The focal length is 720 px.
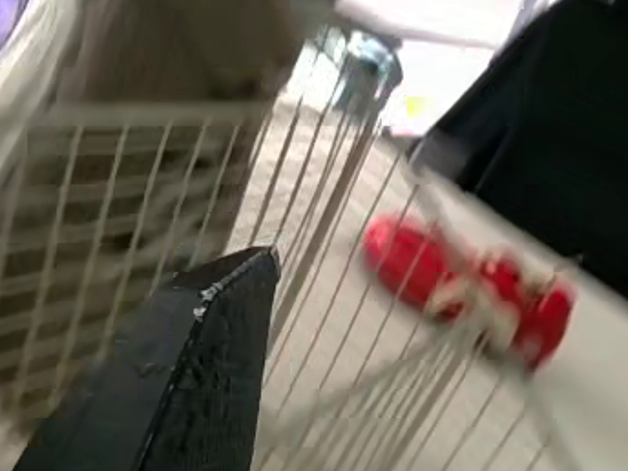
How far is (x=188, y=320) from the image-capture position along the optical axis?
7.4cm

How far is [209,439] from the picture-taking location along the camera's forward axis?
0.074m

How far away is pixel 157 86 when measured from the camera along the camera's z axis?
0.191m

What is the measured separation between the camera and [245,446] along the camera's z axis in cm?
8.7

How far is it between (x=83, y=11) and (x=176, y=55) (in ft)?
0.089

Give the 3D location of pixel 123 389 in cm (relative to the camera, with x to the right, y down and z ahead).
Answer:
(-1.7, 1.4, 6.7)

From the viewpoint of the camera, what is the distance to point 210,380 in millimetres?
75

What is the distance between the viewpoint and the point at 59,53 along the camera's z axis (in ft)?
0.651

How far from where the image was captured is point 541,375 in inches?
19.25

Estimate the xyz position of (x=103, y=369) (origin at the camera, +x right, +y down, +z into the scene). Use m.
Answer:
(-0.019, 0.012, 0.070)

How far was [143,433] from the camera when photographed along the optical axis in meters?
0.062

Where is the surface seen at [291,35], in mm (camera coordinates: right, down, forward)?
(-6, -53, 193)

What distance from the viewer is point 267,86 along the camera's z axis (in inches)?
7.94
